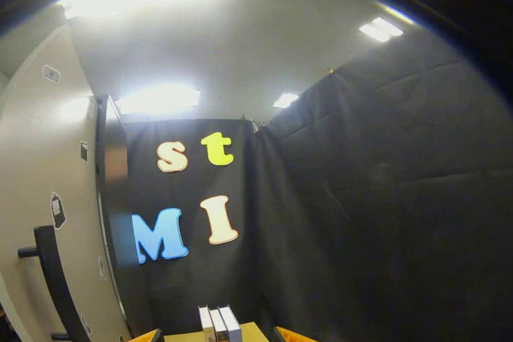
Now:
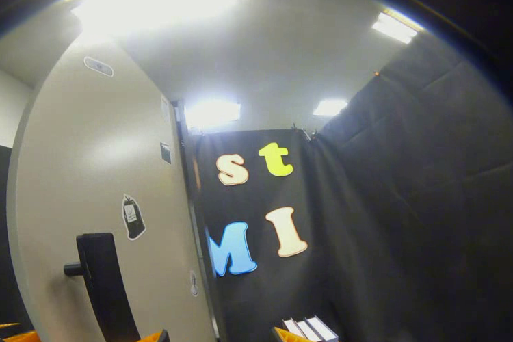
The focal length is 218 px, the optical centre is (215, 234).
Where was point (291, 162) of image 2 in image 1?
[232, 152]
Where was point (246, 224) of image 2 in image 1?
[180, 210]
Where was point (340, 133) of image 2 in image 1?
[283, 127]
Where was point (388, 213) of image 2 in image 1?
[320, 209]
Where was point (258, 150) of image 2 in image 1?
[201, 139]
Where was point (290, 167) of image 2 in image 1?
[230, 157]
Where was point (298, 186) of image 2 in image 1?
[236, 176]
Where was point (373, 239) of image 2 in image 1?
[303, 232]
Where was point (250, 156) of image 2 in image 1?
[192, 145]
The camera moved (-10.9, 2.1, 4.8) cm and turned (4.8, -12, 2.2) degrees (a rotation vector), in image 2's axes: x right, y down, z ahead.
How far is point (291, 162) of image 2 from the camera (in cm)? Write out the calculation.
Same point in image 1: (232, 152)
Lens distortion: too large to triangulate
Depth ≈ 121.4 cm
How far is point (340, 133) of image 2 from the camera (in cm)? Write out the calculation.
Same point in image 1: (283, 127)
Lens distortion: too large to triangulate
Depth ≈ 89.0 cm
